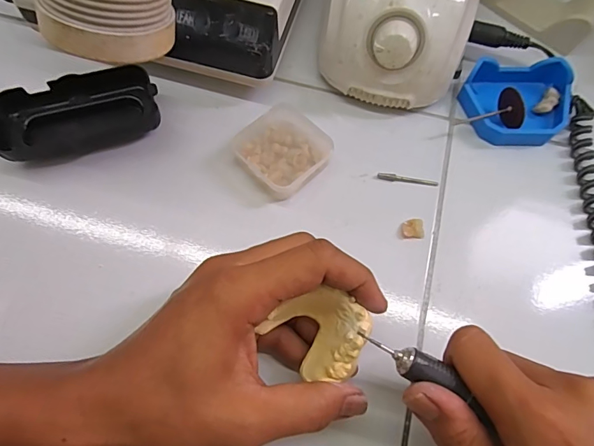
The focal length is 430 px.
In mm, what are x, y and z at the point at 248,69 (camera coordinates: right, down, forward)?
(-34, -108, 299)

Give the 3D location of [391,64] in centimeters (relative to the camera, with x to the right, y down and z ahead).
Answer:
(6.3, -10.6, 28.5)

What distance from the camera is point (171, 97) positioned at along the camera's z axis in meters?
0.321

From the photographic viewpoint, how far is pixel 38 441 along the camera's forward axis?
186 mm

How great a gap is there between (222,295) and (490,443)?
0.463 feet

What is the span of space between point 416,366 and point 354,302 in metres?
0.043

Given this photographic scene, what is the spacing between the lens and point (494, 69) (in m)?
0.330

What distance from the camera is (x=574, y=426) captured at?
17.7 cm

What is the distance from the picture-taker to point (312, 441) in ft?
0.813

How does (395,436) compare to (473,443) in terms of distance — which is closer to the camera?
(473,443)

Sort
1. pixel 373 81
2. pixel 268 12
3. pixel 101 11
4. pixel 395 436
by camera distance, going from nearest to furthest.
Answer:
pixel 101 11 < pixel 395 436 < pixel 268 12 < pixel 373 81

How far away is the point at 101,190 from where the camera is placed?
29.9 centimetres

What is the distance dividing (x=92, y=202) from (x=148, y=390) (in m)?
0.160

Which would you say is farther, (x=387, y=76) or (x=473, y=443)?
(x=387, y=76)

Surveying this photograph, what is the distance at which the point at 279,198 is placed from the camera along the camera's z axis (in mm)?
300

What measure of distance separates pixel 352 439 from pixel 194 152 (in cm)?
21.9

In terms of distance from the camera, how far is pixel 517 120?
30.7 centimetres

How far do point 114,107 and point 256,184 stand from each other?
12.8cm

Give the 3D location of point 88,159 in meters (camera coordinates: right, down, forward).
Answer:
(-0.150, -0.046, 0.306)

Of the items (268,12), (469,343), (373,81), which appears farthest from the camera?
(373,81)

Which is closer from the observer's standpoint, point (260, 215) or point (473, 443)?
point (473, 443)

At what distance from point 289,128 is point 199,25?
0.090 m

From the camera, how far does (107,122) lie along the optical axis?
322 mm
